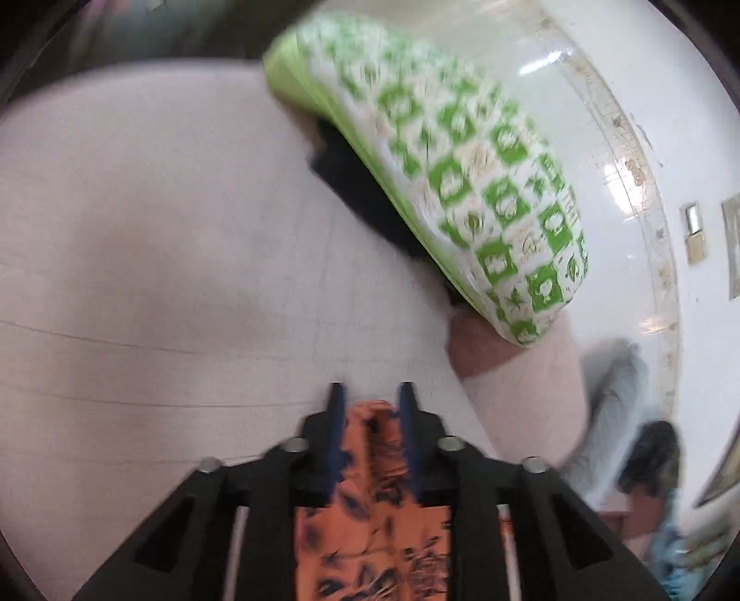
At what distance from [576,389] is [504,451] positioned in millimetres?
225

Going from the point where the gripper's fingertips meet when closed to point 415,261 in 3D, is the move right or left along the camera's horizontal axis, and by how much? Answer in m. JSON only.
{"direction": "right", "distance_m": 0.067}

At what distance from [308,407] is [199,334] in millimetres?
96

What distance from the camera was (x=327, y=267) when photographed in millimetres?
261

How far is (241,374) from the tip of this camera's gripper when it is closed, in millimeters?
87

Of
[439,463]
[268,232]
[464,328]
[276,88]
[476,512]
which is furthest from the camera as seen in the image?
[464,328]

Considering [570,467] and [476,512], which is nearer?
[476,512]

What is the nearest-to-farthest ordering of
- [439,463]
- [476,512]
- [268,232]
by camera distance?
[476,512] < [439,463] < [268,232]

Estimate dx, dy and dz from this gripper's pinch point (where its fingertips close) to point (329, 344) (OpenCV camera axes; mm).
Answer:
(-34, -11, 108)

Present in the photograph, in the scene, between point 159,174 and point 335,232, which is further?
point 335,232

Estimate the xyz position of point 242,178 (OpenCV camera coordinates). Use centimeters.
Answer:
(-10.6, -11.6, 20.1)

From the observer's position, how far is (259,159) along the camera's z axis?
0.22m

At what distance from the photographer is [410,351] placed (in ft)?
1.15

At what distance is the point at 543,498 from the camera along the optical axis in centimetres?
5.0

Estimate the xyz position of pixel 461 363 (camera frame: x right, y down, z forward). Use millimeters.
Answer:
(161, 82, 478)

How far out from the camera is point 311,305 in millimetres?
232

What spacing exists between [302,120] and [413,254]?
0.799ft

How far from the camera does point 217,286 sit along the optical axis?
166 millimetres

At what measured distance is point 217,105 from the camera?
0.19 m

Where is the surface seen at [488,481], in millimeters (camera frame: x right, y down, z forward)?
(31, 43, 61)

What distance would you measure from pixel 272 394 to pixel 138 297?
0.11m

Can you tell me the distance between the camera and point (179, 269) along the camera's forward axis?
14.5 centimetres

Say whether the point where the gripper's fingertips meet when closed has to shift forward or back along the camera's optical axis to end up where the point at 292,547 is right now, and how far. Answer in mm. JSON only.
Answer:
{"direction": "back", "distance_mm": 88}

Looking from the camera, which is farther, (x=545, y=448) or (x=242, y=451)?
(x=545, y=448)

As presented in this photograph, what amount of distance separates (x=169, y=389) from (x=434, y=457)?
136 millimetres

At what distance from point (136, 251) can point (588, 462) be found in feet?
2.75

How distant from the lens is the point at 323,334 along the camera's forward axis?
0.24m
